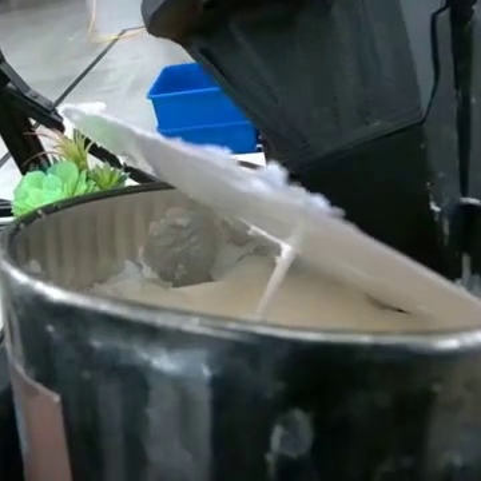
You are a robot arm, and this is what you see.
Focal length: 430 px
In this picture, how far from the camera is the jar at (175,333)?
[A] 0.102 m
[B] 0.044 m
[C] 0.067 m
[D] 0.155 m
B
sideways offset the jar at (175,333) vs gripper
Answer in metres.
Left 0.013 m.
